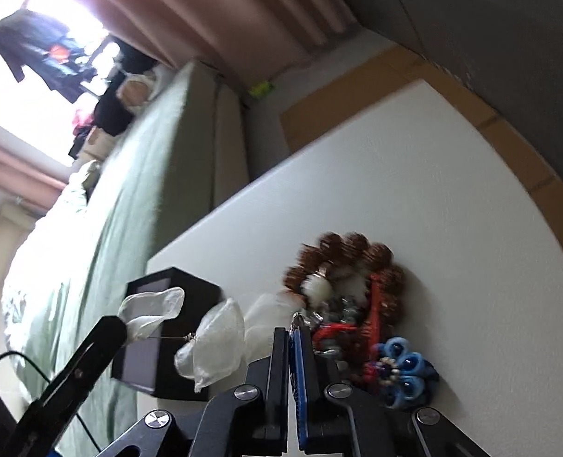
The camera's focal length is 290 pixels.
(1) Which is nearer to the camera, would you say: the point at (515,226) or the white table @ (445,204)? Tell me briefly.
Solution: That's the point at (515,226).
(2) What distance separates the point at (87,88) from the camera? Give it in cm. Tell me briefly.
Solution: Roughly 175.4 cm from the viewpoint.
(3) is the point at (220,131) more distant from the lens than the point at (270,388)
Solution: yes
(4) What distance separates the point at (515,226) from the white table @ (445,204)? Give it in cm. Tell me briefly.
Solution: roughly 5.0 cm
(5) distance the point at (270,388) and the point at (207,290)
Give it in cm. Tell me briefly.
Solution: That's roughly 18.8 cm.
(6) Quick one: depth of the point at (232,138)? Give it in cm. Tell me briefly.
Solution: It's about 104.2 cm away.
